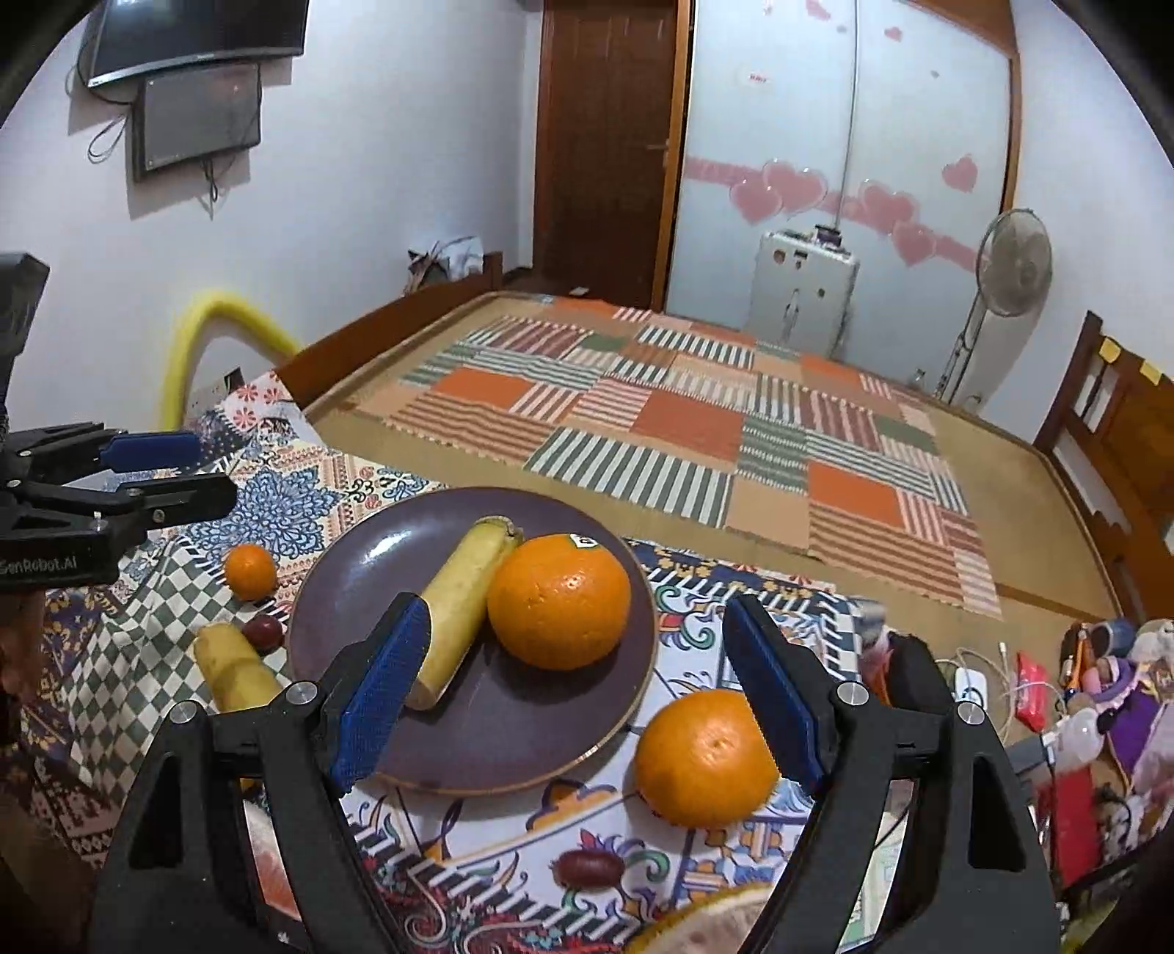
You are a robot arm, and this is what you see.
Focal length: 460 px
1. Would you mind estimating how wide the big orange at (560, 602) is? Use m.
Roughly 0.065m
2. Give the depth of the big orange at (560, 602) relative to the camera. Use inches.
Roughly 7.2in
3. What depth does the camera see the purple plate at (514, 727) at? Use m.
Roughly 0.185m
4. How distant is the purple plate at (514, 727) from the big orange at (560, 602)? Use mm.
Roughly 65mm
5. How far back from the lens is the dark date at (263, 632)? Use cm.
Roughly 20.5cm
